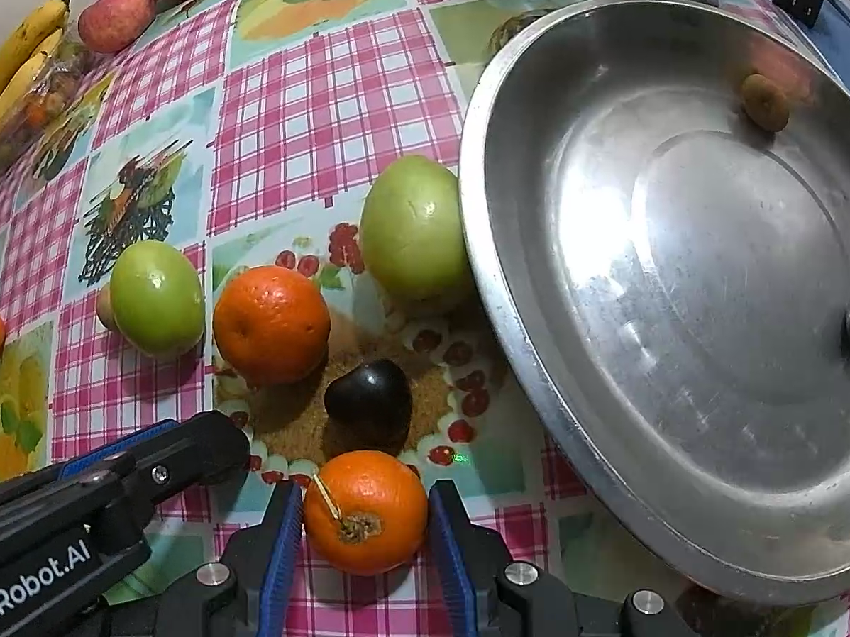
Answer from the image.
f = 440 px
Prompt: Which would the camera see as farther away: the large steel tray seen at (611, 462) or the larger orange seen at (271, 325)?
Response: The larger orange.

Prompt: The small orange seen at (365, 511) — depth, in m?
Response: Roughly 0.110 metres.

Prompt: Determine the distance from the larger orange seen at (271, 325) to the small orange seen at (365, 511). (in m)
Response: Roughly 0.061 metres.

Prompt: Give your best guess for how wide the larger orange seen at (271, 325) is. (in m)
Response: Roughly 0.039 metres.

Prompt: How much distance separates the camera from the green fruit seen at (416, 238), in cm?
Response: Roughly 11.3 centimetres.

